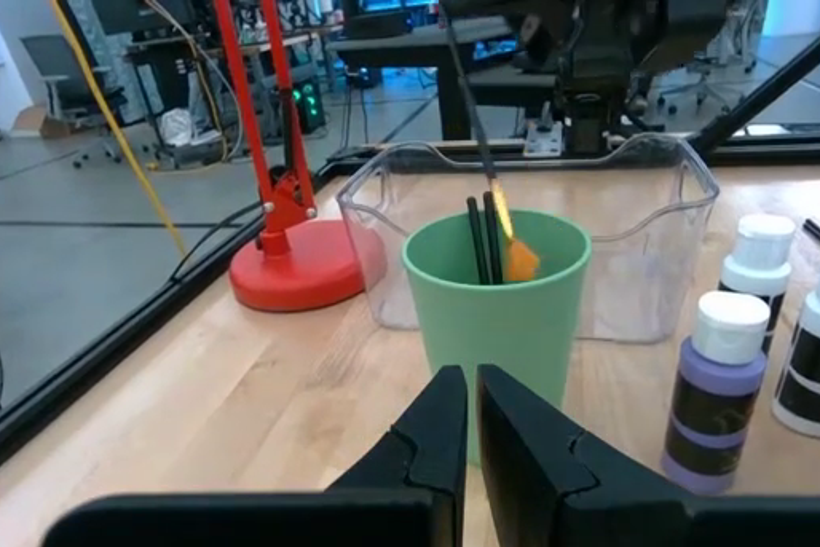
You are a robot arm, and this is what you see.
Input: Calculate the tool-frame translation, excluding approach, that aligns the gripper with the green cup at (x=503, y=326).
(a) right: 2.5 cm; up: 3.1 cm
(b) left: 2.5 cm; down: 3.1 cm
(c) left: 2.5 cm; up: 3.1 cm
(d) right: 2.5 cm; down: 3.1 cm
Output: d
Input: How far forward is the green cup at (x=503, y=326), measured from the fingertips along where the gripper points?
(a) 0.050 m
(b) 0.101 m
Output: b
